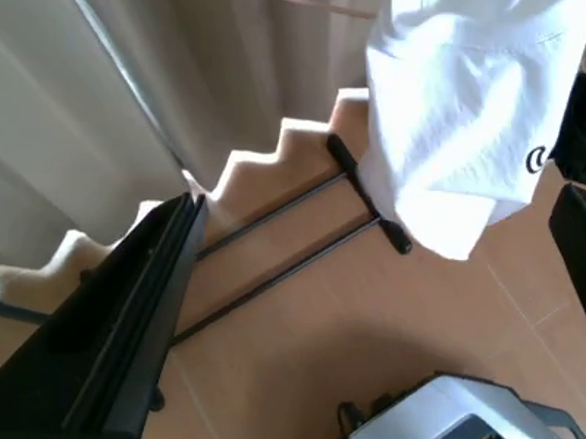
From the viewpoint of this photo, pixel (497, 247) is 1.29 m away.
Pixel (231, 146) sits 1.36 m from the camera.
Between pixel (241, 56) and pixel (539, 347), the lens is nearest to pixel (241, 56).
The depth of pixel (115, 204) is 1.24 m.
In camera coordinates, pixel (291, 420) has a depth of 1.17 m.
